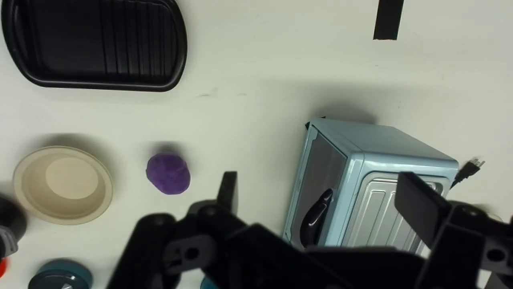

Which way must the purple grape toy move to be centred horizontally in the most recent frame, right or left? right
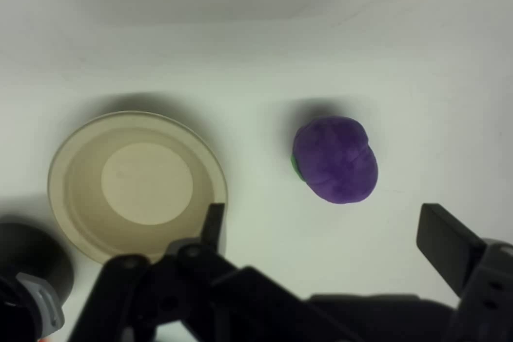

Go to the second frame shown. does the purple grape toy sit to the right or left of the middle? right
